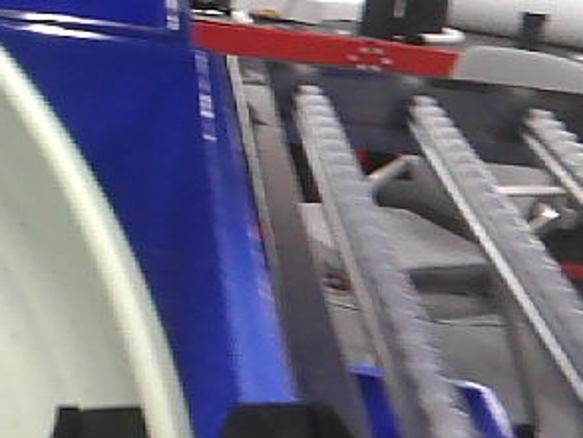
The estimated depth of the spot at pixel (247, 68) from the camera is 1.208 meters.
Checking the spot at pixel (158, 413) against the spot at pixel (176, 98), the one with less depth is the spot at pixel (158, 413).
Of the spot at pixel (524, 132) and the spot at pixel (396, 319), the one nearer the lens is the spot at pixel (396, 319).
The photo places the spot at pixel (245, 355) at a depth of 0.359 meters.
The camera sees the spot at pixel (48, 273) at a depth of 0.156 meters.
